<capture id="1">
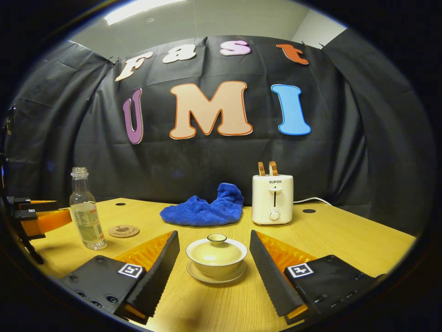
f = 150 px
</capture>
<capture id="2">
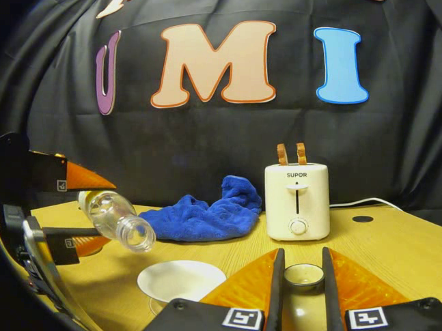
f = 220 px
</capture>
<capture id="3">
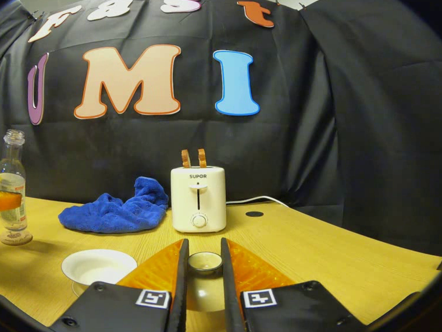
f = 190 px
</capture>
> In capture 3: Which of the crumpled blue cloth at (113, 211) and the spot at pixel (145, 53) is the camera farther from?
The spot at pixel (145, 53).
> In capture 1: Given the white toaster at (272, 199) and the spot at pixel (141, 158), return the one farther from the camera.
The spot at pixel (141, 158).
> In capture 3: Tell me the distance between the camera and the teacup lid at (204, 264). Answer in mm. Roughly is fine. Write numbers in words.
One hundred seventeen millimetres.
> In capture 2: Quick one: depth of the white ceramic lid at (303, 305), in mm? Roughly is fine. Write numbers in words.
Eighty-eight millimetres.
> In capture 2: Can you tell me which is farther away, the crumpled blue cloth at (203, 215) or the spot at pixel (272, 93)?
The spot at pixel (272, 93).
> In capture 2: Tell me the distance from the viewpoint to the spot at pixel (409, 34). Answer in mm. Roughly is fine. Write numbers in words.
Four hundred thirty-eight millimetres.
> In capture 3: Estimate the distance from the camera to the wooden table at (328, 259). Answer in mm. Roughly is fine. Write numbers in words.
Two hundred forty-three millimetres.
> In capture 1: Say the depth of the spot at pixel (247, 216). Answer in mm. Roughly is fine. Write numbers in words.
Five hundred twenty-four millimetres.
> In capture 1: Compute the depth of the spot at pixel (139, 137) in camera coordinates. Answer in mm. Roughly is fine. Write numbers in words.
Six hundred seventy-six millimetres.
